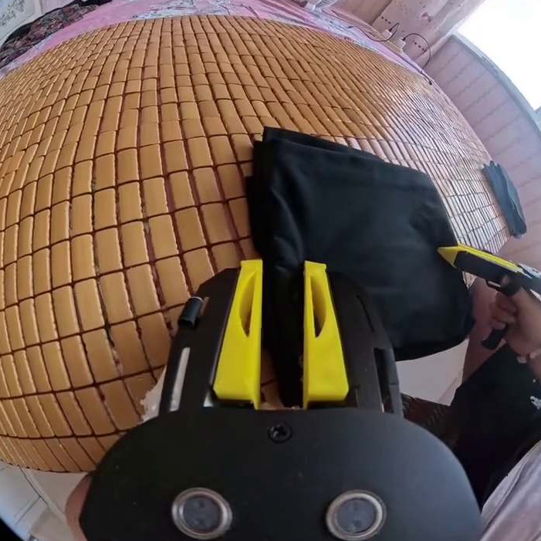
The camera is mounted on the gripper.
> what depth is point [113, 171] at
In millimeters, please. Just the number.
193
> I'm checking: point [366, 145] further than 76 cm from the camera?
No.
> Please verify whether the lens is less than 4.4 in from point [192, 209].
No.
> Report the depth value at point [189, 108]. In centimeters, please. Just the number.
24.7
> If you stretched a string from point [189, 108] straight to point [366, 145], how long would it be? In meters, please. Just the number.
0.303
